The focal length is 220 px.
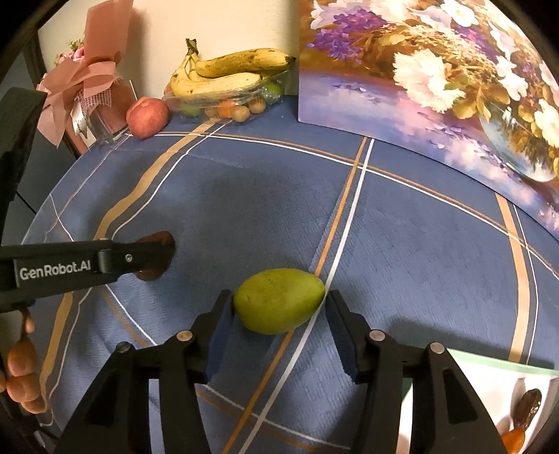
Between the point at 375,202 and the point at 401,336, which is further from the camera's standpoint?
the point at 375,202

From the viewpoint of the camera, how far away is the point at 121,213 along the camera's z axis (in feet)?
0.639

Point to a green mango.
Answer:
(278,300)

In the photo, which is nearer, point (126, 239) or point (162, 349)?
point (162, 349)

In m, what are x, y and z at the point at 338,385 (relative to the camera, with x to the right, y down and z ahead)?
(0.036, 0.087, 0.103)

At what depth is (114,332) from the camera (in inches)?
5.02

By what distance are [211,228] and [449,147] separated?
0.899ft

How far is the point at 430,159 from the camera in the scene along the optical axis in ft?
0.644

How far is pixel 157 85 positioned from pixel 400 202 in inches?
22.08

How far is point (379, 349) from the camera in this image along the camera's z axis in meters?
0.065

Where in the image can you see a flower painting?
(437, 77)

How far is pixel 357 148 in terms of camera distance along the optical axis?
0.208 metres

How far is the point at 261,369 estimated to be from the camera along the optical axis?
0.374 ft

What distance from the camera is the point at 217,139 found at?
0.794 feet

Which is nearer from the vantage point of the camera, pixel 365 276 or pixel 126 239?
pixel 365 276

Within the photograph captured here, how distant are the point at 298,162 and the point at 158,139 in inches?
9.50

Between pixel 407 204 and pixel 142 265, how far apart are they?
0.215 m

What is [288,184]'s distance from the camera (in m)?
0.185

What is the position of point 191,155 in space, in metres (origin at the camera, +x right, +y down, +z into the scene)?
(-0.104, -0.101, 0.230)

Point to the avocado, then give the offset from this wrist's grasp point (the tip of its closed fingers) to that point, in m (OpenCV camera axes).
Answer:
(152, 274), offset (-0.095, -0.011, 0.009)

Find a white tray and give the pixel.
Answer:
(489, 391)

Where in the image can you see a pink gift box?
[94,91]
